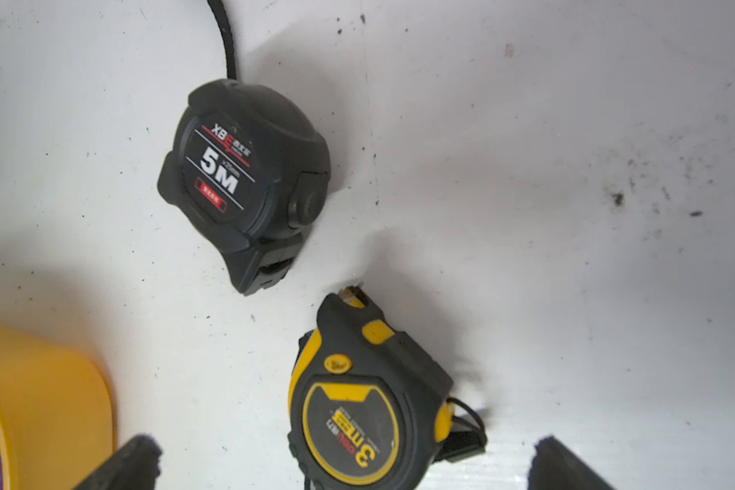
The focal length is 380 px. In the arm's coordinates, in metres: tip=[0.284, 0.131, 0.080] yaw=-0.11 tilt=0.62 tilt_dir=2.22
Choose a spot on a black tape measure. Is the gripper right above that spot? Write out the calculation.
Black tape measure: pixel (247, 167)
Spot straight below the gripper: (391, 393)
Gap right in the picture ≈ -0.056 m
Gap up in the picture ≈ 0.075 m
Picture right, in the arm's axes = (cos(yaw), sin(yaw)) = (cos(-0.11), sin(-0.11)) = (0.994, -0.110)
Picture up, in the arm's axes = (-sin(yaw), cos(yaw)) = (0.110, 0.994)
Move = gap right * picture right + gap up * picture up = -0.056 * (0.994, -0.110) + 0.075 * (0.110, 0.994) = (-0.047, 0.081) m
Goal = tip + move = (0.284, 0.131) + (-0.047, 0.081) = (0.237, 0.212) m
Length of the move = sqrt((-0.047)^2 + 0.081^2) = 0.094 m
Lined up (within 0.02 m)? 0.094 >= 0.02, so no
